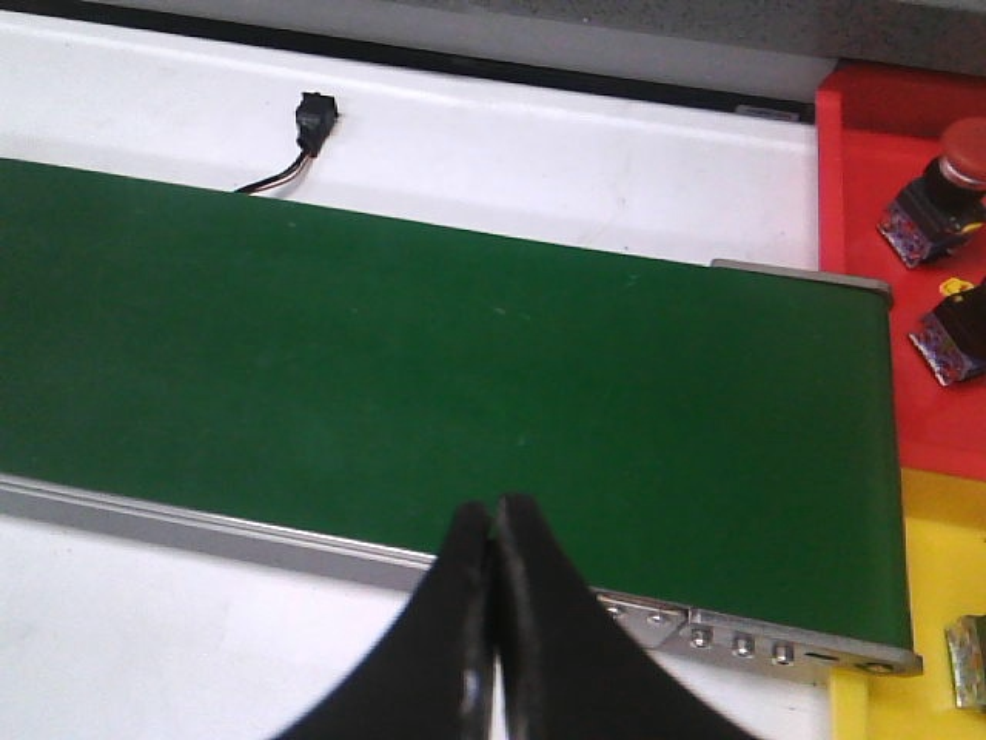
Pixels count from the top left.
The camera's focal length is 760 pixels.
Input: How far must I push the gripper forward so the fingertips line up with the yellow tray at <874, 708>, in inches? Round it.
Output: 6
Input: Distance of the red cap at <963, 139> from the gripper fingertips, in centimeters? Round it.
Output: 35
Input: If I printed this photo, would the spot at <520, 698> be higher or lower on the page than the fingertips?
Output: lower
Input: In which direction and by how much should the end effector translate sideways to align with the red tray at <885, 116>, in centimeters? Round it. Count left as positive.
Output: -23
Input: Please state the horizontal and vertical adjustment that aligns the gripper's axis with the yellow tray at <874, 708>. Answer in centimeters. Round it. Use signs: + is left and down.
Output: (-15, 17)
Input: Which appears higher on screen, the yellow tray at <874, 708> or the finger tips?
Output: the finger tips
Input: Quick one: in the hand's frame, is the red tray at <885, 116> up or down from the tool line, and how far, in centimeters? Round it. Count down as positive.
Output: -4
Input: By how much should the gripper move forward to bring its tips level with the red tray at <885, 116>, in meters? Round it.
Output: 0.38
